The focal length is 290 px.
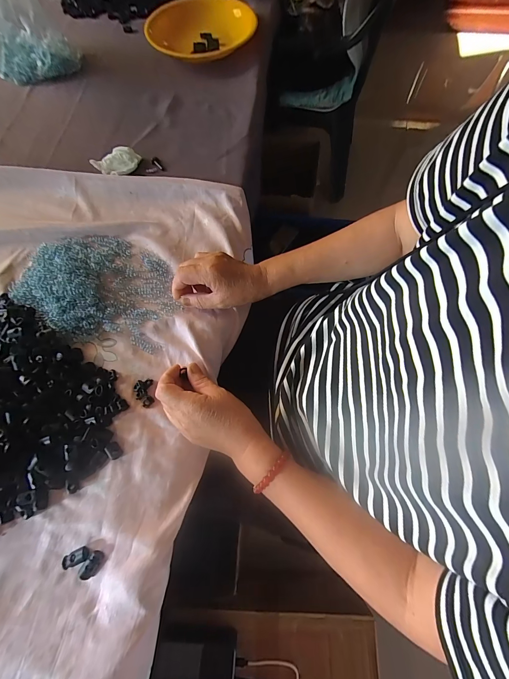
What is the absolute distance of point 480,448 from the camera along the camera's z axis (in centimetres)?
17.9

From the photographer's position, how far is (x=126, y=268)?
45.7cm

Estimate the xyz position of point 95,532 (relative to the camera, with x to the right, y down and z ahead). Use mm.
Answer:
(-182, 221, 333)

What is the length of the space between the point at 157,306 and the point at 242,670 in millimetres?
629

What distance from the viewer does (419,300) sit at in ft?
0.787

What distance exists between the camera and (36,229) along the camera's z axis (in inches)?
18.44

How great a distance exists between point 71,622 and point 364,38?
1.140 meters

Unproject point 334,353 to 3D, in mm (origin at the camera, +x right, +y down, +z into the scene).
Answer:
(99, 17, 361)

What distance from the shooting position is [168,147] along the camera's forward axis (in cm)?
54.4

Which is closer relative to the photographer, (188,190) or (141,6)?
(188,190)

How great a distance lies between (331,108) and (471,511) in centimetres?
102.5

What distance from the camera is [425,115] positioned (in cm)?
174.4

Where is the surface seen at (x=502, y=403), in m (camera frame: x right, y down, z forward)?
(0.149, 0.039, 0.175)

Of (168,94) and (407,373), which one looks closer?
(407,373)

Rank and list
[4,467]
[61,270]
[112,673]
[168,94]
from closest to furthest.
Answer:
1. [112,673]
2. [4,467]
3. [61,270]
4. [168,94]

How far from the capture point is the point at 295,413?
36.7 centimetres

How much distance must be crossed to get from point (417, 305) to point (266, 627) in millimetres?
623

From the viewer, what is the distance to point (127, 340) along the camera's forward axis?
41.6 centimetres

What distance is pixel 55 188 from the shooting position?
50.8cm

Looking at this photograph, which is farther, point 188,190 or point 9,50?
point 9,50

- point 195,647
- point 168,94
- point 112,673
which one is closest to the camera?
point 112,673

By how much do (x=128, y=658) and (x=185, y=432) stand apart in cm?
21.8

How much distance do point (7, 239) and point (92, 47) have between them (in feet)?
1.677
